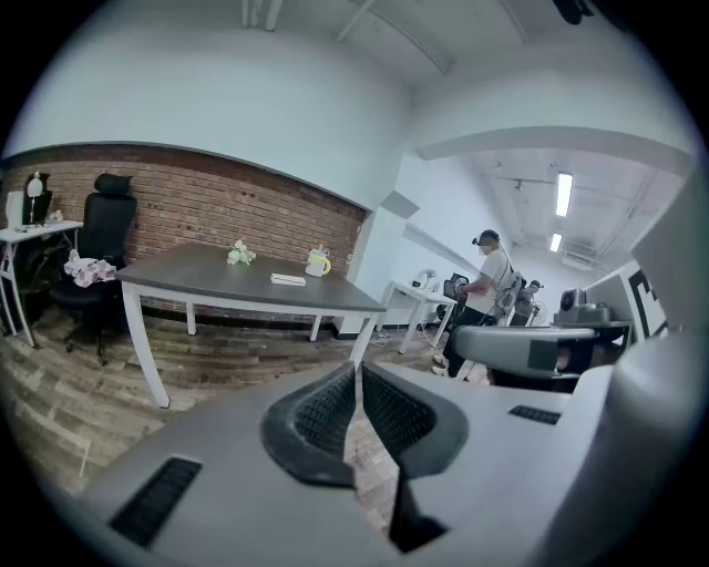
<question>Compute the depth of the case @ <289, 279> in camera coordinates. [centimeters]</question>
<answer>Around 75.9 centimeters.</answer>
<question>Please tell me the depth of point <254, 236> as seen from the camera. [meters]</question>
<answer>1.216 meters, roughly.</answer>
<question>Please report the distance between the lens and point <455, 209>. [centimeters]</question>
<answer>218.9 centimeters or so.</answer>
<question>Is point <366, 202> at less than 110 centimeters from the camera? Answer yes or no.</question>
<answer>no</answer>
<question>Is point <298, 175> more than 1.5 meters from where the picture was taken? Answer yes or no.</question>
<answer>no</answer>
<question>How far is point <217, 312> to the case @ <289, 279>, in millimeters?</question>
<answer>Somewhere around 1055 millimeters.</answer>
